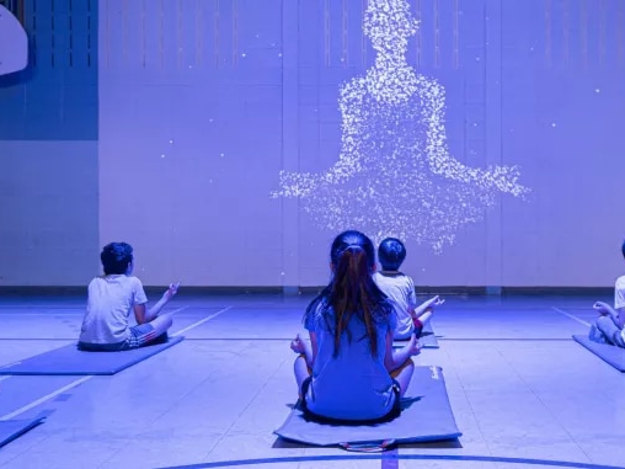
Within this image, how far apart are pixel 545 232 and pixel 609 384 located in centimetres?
642

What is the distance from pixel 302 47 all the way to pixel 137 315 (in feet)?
19.3

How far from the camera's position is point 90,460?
3284 millimetres

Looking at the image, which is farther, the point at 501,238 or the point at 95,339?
the point at 501,238

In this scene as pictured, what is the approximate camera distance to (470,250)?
35.6 feet

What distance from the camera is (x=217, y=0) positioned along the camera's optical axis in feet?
36.6

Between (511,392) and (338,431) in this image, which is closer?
(338,431)

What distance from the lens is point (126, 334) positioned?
5972 millimetres

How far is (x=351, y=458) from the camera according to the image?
3177 millimetres

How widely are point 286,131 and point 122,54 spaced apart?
7.84 feet

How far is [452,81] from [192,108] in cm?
346

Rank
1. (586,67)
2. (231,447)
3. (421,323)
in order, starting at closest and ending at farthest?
(231,447) < (421,323) < (586,67)

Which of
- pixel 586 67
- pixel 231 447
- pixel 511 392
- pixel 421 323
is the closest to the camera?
pixel 231 447

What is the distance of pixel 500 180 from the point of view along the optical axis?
1077 cm

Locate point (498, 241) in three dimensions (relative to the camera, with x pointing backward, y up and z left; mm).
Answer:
(-10811, -97, -2457)

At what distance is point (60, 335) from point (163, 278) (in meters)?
4.24

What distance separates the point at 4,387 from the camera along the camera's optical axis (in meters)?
4.82

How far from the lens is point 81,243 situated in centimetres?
1142

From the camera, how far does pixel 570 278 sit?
10782mm

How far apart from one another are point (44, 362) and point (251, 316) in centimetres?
309

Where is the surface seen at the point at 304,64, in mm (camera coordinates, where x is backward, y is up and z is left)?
(-11027, 2239, 99)

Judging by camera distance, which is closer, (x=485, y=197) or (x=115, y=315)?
(x=115, y=315)

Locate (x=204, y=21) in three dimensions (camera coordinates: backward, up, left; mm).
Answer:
(-11182, 2817, 1413)
